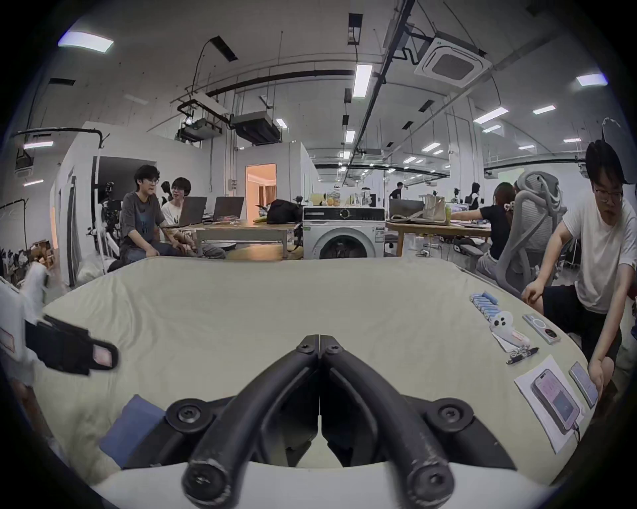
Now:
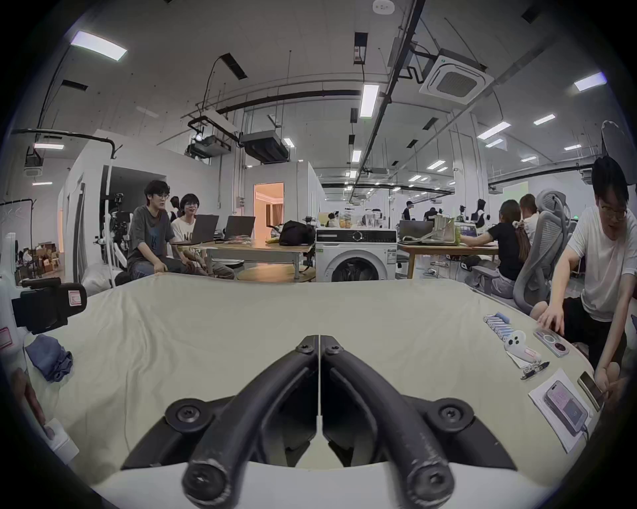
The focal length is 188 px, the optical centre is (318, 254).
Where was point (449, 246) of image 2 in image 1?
[439, 225]
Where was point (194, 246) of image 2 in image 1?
[183, 228]
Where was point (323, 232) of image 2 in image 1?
[310, 210]
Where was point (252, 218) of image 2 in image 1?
[240, 198]
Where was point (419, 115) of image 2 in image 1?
[414, 96]
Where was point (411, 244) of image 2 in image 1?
[400, 222]
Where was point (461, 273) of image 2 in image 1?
[455, 255]
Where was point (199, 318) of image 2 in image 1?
[183, 296]
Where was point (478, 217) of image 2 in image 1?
[472, 200]
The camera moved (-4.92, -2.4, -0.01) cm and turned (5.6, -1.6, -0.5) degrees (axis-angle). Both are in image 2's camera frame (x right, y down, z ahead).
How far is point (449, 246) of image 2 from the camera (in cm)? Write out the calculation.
Match in image 1: (439, 225)
Lens distortion: too large to triangulate
Depth by eye ≈ 119.9 cm
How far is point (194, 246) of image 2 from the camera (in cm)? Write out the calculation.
Match in image 1: (183, 228)
Lens distortion: too large to triangulate
Depth by eye ≈ 113.9 cm
